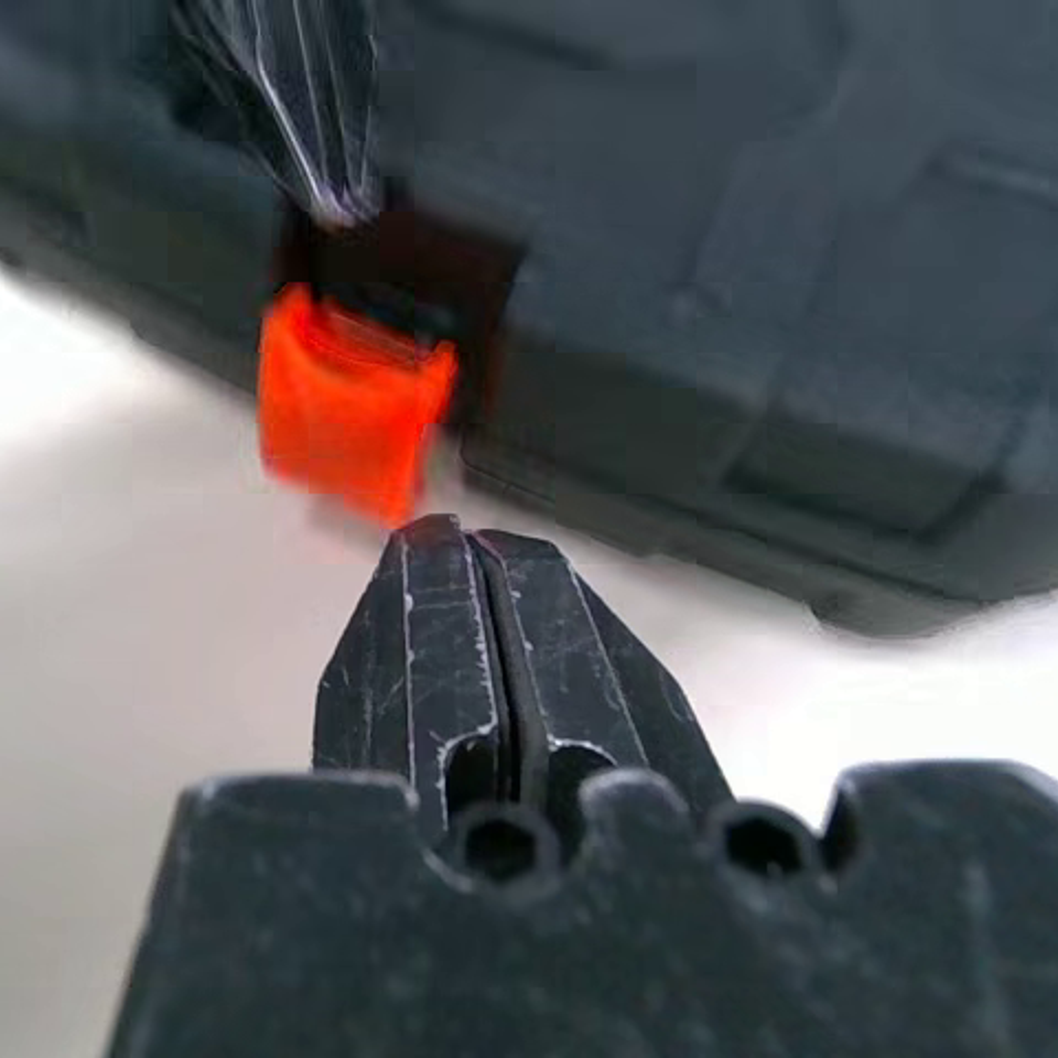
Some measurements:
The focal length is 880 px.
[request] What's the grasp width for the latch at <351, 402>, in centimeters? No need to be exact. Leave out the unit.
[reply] 3
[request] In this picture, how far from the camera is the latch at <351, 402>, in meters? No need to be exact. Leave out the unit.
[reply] 0.13
